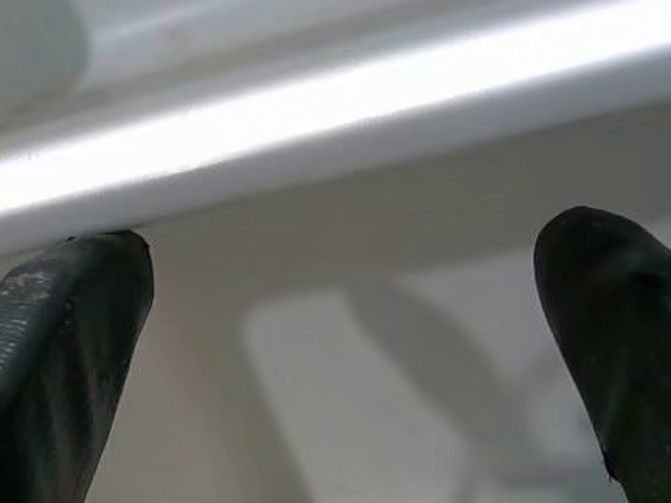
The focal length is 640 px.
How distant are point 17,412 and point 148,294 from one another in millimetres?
27

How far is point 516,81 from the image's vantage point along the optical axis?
7.7cm

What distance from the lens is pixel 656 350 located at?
71 mm

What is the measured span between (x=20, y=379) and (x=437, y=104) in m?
0.055

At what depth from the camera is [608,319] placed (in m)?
0.081

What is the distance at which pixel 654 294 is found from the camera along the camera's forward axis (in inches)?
2.83

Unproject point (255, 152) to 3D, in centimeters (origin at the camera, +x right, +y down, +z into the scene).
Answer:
(-1.1, -1.3, 8.5)

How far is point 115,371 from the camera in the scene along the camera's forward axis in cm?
8.1

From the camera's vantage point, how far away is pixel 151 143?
86 mm

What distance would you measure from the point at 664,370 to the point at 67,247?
0.071 m

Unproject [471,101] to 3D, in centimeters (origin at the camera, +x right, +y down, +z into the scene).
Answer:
(1.7, -1.9, 7.8)

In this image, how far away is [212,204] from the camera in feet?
0.289

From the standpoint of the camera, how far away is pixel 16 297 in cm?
6.7

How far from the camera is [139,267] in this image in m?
0.081

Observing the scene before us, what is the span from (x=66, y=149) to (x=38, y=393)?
0.040 m

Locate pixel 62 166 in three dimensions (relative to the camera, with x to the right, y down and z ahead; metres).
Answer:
(-0.038, -0.012, 0.086)
